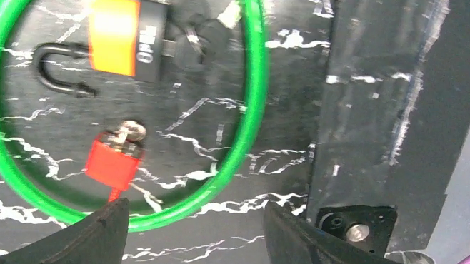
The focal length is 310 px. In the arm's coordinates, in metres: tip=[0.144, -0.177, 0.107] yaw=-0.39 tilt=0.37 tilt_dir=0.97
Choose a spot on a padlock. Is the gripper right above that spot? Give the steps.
Padlock: pixel (113, 160)
Spot straight below the gripper: (185, 133)
Error right in the picture: about -0.052 m
Error up in the picture: about -0.011 m
Picture right, in the arm's axes = (cos(yaw), sin(yaw)) = (cos(-0.39), sin(-0.39)) = (0.925, -0.380)
Picture up, in the arm's axes = (-sin(yaw), cos(yaw)) = (0.380, 0.925)
Move = error right * picture right + error up * picture up = -0.052 * (0.925, -0.380) + (-0.011) * (0.380, 0.925) = (-0.052, 0.010) m
Target = tip + move = (0.144, -0.177) + (-0.052, 0.010) = (0.092, -0.167) m
Length of the move = sqrt((-0.052)^2 + 0.010^2) = 0.053 m
Lined up (within 0.02 m)? 0.053 >= 0.02, so no
